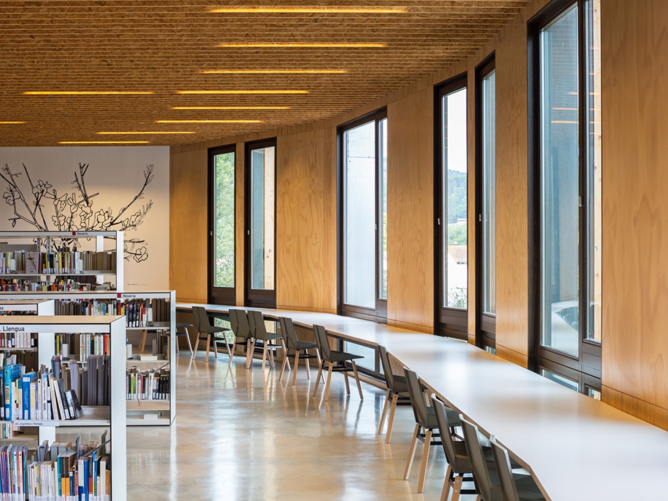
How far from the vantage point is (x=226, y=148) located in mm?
11828

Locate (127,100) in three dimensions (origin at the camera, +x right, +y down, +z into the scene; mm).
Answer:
(-2559, -1855, 8635)

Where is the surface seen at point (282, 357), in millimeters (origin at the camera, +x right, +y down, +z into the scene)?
(-786, 1645, 10611)

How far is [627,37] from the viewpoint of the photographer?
3674mm

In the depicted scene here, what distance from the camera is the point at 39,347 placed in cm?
403

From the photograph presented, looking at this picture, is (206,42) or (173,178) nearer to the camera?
(206,42)

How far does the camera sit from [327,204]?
32.8 feet

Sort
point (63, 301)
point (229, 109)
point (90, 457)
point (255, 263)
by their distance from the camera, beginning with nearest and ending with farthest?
point (90, 457), point (63, 301), point (229, 109), point (255, 263)

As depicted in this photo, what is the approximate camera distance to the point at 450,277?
7.29 metres

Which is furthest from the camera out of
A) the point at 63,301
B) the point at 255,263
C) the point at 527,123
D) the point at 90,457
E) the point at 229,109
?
the point at 255,263

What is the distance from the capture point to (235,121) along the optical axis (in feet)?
33.0

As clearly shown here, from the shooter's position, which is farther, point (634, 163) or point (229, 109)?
point (229, 109)

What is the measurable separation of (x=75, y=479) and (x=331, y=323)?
542 cm

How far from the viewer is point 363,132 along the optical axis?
30.9ft

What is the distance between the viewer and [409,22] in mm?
5623

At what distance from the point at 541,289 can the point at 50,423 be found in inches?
139

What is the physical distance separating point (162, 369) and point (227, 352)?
4617 millimetres

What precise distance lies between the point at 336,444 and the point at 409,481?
46.0 inches

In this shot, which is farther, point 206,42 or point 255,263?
point 255,263

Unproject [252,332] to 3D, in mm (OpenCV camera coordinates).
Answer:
(-1119, 1137, 9580)

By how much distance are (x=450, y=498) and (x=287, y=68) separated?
4.51m

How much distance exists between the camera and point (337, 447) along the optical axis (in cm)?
579

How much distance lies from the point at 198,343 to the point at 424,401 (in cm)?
727
